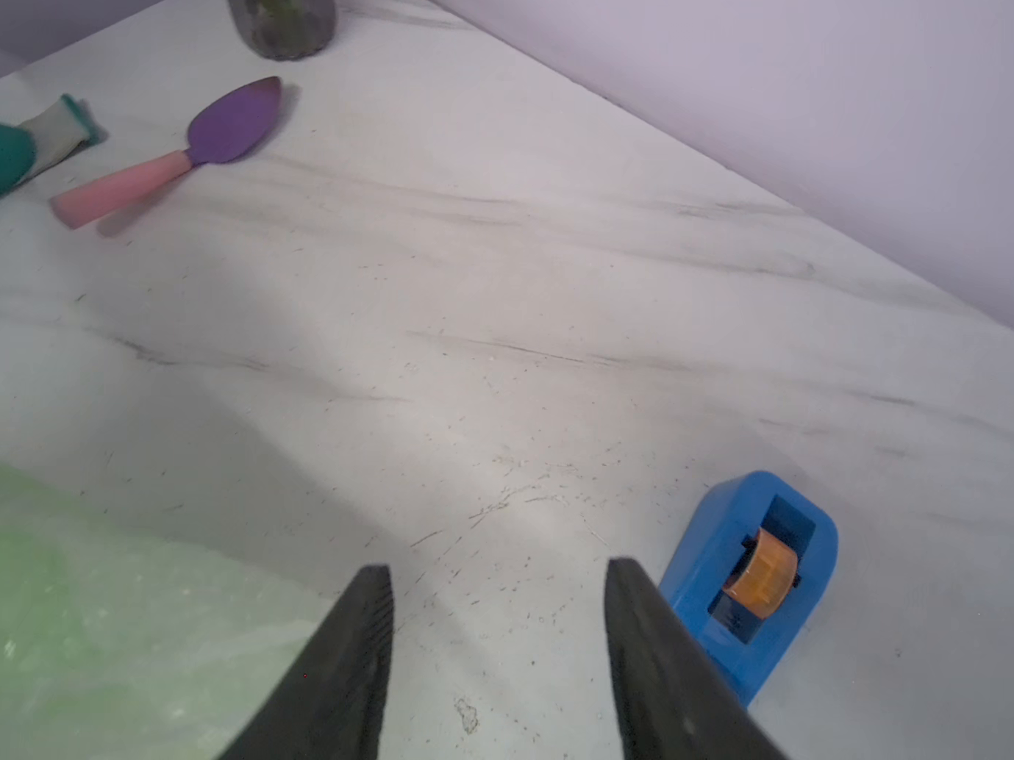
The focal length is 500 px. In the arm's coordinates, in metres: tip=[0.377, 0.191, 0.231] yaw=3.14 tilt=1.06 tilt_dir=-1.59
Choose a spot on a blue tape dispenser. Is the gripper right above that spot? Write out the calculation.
Blue tape dispenser: pixel (753, 581)
Spot straight below the gripper: (484, 642)
Gap right in the image ≈ 0.130 m
Gap up in the image ≈ 0.023 m
Image right, in the arm's axes = (cos(yaw), sin(yaw)) = (cos(3.14), sin(3.14)) = (-1.000, 0.002)
Image up, in the arm's axes = (-sin(yaw), cos(yaw)) = (-0.002, -1.000)
Move = gap right × image right + gap up × image up = 0.130 × (-1.000, 0.002) + 0.023 × (-0.002, -1.000) = (-0.130, -0.023) m
Target = tip + move = (0.377, 0.191) + (-0.130, -0.023) = (0.247, 0.168) m
Distance to move = √((-0.130)² + (-0.023)²) = 0.132 m
Lined up (within 0.02 m)? 0.132 ≥ 0.02, so no
